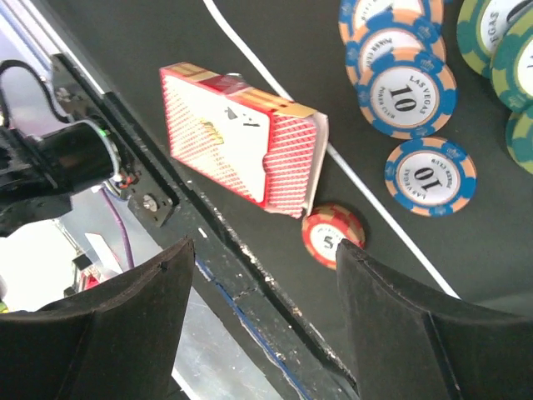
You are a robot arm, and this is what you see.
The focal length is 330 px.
**Question:** With the gripper opened to 22 millimeters, will the blue chip near (x=430, y=172) fit between the fingers?
**Answer:** No

**Question:** Compute the depth of the blue chip near (x=430, y=172) in camera coordinates.
**Answer:** 149 millimeters

**Question:** Work out how far the green chip near (x=511, y=66) is from the camera's viewpoint.
**Answer:** 104 millimeters

**Question:** Kindly provide the distance between the blue chip near (x=430, y=172) and the green chip near (x=511, y=66).
**Answer:** 54 millimeters

